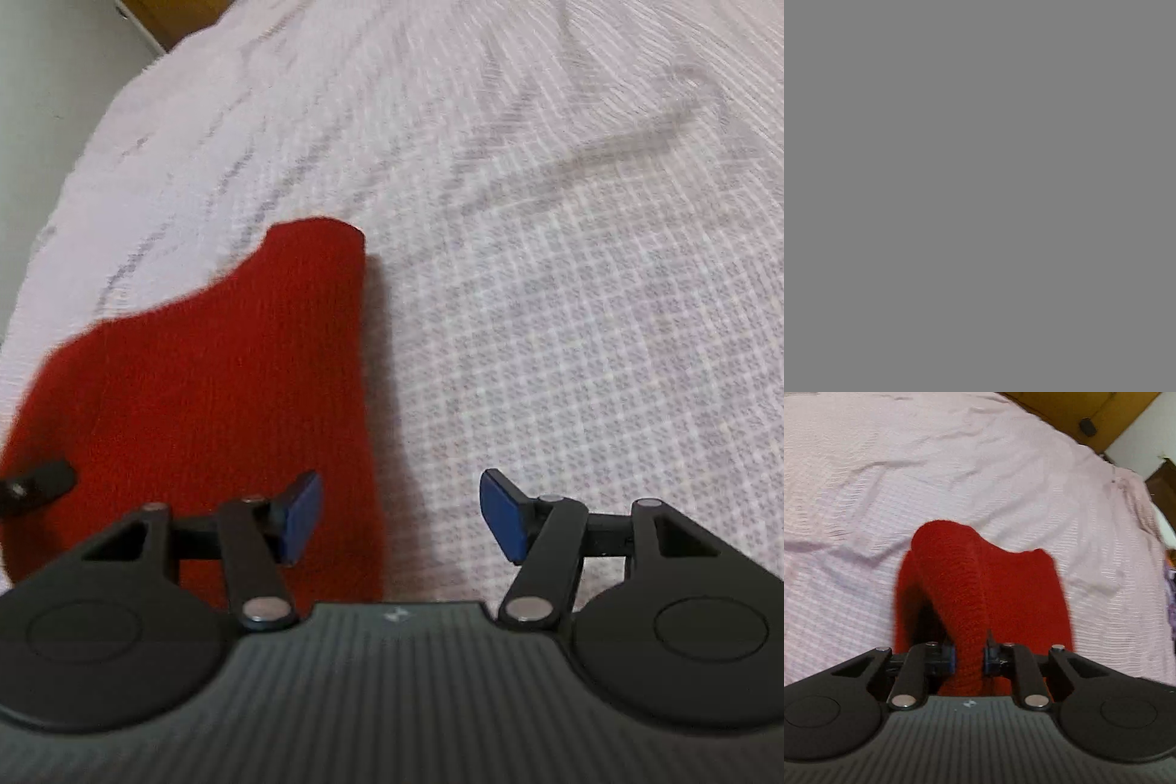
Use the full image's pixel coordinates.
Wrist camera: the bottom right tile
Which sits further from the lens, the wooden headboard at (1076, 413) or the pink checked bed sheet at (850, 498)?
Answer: the wooden headboard
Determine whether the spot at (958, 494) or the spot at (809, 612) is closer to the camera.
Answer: the spot at (809, 612)
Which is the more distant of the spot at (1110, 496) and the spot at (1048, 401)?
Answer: the spot at (1048, 401)
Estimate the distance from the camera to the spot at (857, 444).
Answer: about 33.1 centimeters
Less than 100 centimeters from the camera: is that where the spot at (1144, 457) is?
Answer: no
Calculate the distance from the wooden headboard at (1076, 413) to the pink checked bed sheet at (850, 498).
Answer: about 247.1 centimeters
